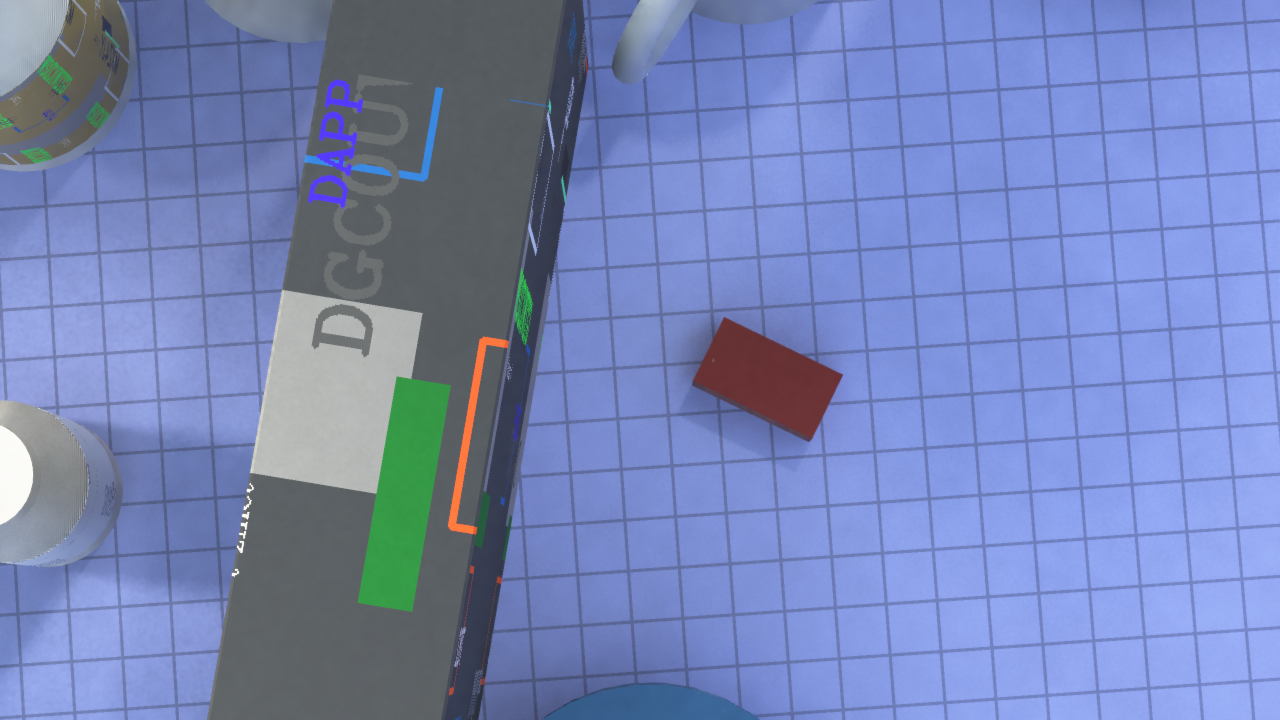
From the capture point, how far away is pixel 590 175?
105.2 centimetres

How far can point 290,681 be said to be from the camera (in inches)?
33.16

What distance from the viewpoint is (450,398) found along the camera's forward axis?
848mm

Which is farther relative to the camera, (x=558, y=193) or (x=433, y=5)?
(x=558, y=193)

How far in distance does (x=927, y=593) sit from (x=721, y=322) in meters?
0.106

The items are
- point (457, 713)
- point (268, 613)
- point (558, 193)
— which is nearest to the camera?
point (268, 613)

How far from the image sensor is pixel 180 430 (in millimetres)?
1045

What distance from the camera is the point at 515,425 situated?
962mm

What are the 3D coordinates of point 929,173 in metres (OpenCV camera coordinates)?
(0.090, -0.058, 1.052)

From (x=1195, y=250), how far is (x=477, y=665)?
10.35 inches

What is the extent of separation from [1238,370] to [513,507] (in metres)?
0.229

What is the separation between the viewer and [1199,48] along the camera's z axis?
1055 mm

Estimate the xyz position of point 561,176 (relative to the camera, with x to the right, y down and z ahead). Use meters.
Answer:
(-0.023, -0.054, 0.993)

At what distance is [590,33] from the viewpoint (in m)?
1.055

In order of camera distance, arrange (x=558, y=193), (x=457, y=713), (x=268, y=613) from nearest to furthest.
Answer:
(x=268, y=613) < (x=457, y=713) < (x=558, y=193)

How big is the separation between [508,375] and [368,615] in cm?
7.6

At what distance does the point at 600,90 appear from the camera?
1.054m

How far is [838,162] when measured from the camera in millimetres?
1052

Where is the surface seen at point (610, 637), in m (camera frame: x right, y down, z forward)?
(-0.009, 0.085, 1.040)

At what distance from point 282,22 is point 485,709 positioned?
219mm

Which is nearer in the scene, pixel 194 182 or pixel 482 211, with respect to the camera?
pixel 482 211

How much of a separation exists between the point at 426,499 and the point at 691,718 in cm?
17.5
